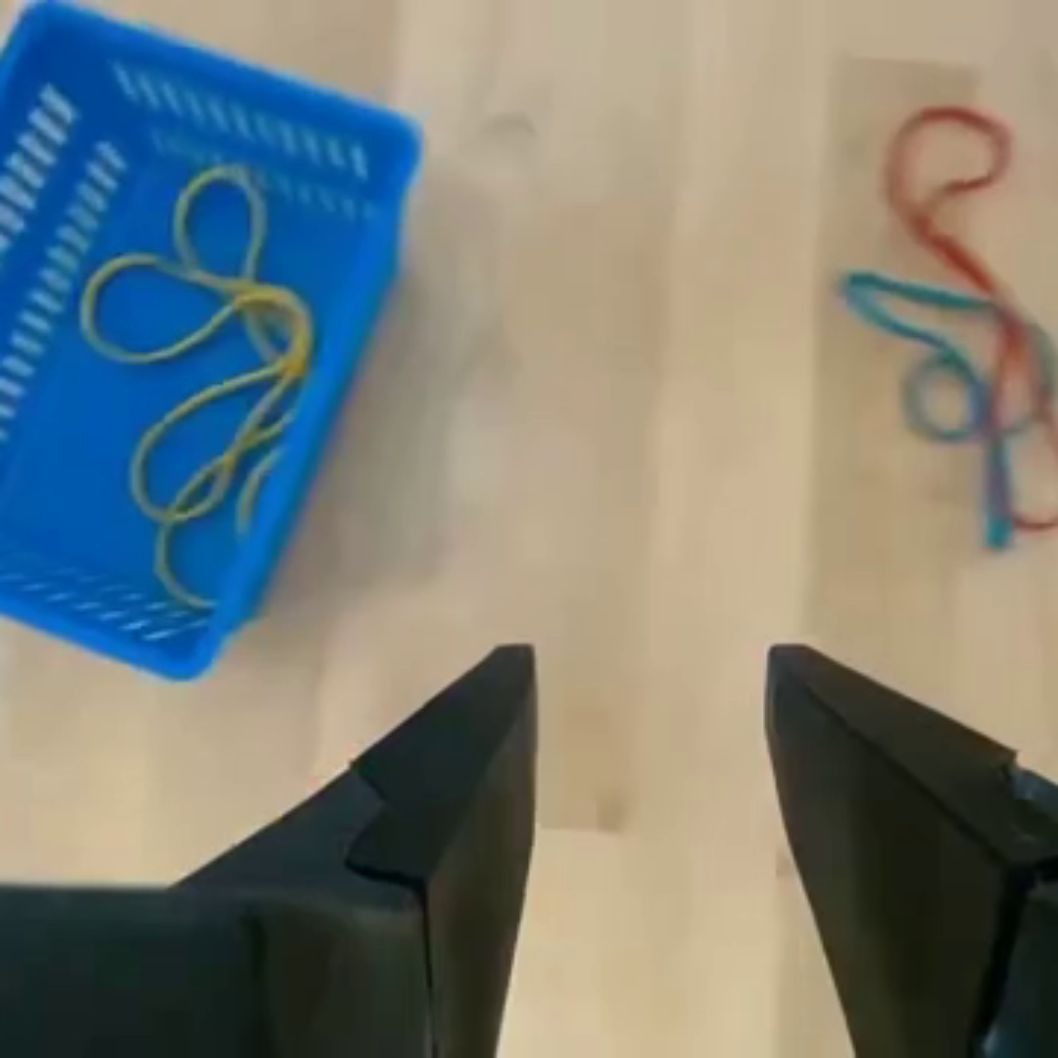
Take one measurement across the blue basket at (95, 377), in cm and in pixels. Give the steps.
True size ~ 15.0 cm
Opposite edges: (1, 612), (222, 61)
Size in pixels = sqrt((222 - 1)**2 + (612 - 61)**2) = 594 px
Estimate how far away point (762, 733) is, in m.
0.279
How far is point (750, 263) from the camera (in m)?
0.299
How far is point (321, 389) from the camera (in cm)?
23.6
